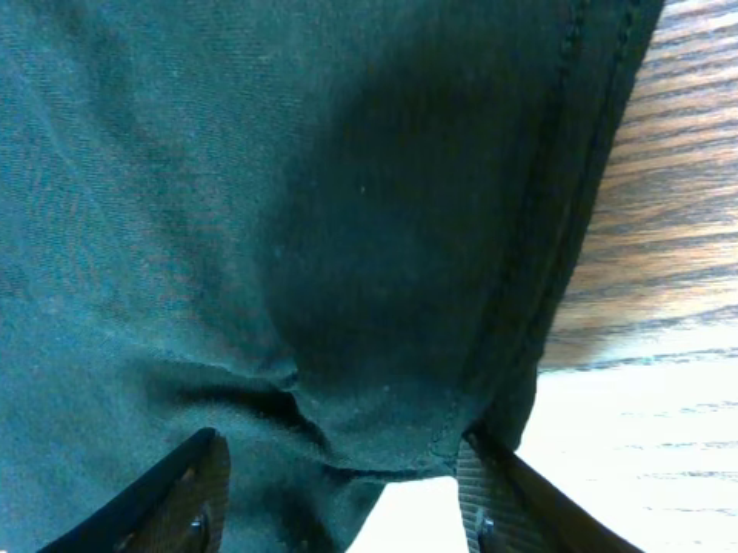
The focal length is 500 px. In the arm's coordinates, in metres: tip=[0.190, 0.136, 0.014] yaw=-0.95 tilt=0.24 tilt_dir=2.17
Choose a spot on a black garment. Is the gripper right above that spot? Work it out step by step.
Black garment: at (220, 208)
Going straight down, the gripper lands at: (362, 394)
Offset right in the picture ≈ -0.034 m
Offset up in the picture ≈ 0.038 m
Picture right, in the arm's axes = (cos(yaw), sin(yaw)) = (cos(-0.95), sin(-0.95)) = (0.582, -0.813)
Picture up, in the arm's axes = (-sin(yaw), cos(yaw)) = (0.813, 0.582)
Move = offset right × picture right + offset up × picture up = -0.034 × (0.582, -0.813) + 0.038 × (0.813, 0.582) = (0.011, 0.050) m
Target = tip + move = (0.190, 0.136) + (0.011, 0.050) = (0.201, 0.186) m
Distance to move = √(0.011² + 0.050²) = 0.051 m
Lined up (within 0.02 m)? 0.051 ≥ 0.02, so no
